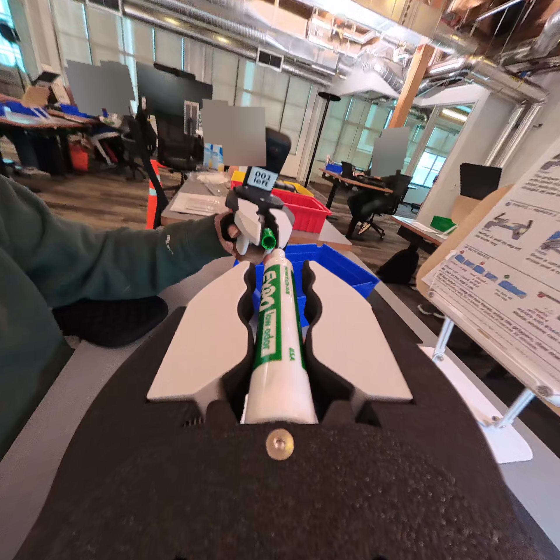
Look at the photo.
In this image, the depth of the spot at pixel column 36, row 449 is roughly 25.0 centimetres.
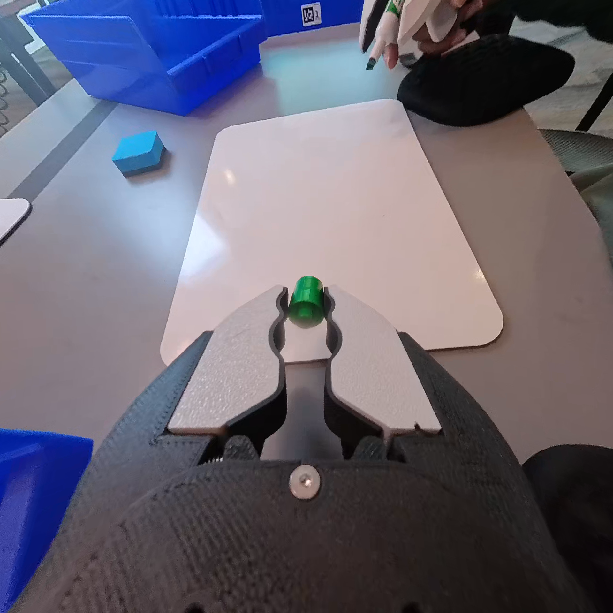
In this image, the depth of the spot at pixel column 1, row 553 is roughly 9.5 centimetres.
